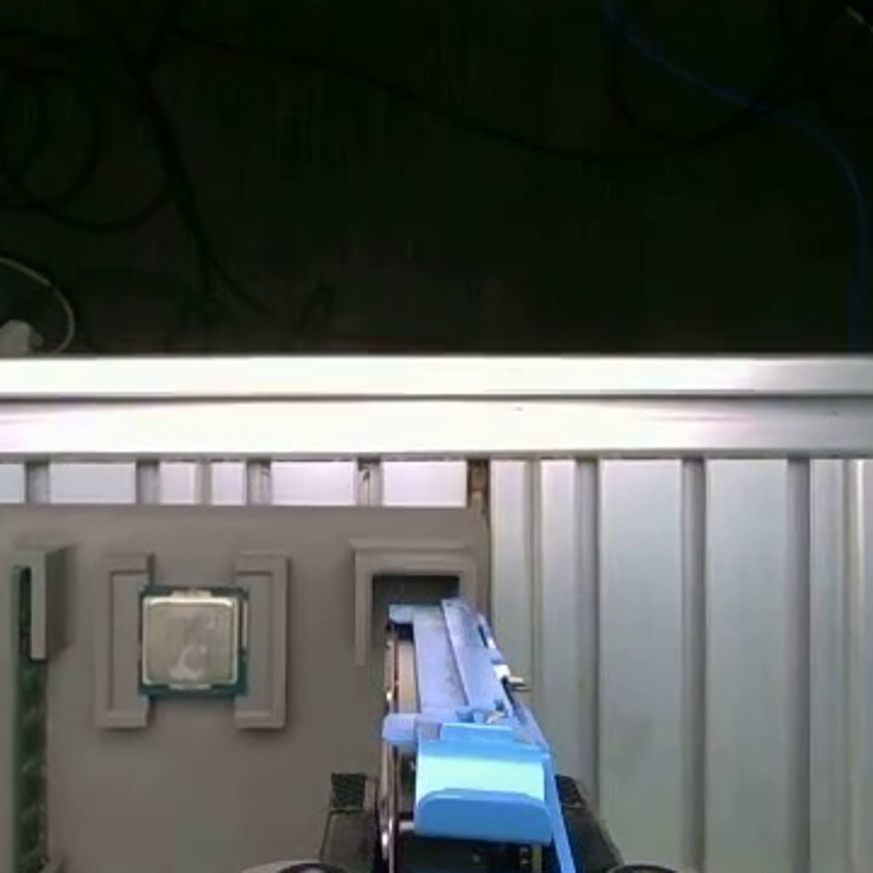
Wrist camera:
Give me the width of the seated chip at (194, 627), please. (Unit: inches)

about 1.4 inches

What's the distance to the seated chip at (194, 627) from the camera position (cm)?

about 32.3 centimeters

